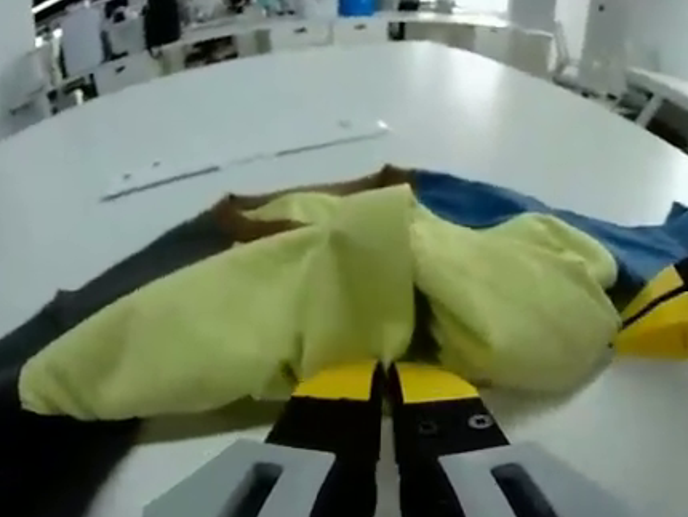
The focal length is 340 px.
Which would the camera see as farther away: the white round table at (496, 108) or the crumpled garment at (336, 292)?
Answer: white round table
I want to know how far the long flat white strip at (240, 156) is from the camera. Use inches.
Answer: 11.6
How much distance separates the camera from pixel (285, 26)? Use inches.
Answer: 68.5
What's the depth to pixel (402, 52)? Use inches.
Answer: 26.3
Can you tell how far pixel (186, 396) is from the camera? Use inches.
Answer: 4.4
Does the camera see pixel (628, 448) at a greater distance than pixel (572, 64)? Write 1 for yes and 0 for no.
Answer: 0
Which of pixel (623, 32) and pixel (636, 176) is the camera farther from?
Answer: pixel (623, 32)
